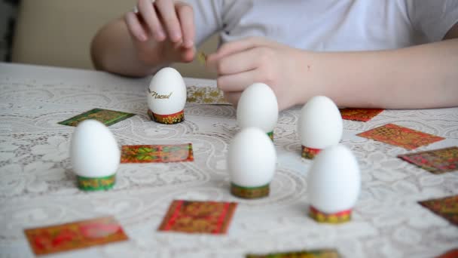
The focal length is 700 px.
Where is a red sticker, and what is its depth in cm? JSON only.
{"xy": [400, 136], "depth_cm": 74.7}
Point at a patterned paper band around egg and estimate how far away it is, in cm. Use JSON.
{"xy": [330, 216], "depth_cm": 57.1}
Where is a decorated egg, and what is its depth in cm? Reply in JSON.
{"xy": [334, 185], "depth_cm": 56.8}
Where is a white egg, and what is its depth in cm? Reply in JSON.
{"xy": [251, 161], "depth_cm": 59.9}
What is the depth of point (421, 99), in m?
0.845
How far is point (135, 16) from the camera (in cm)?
88.9
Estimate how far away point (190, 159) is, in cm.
68.4
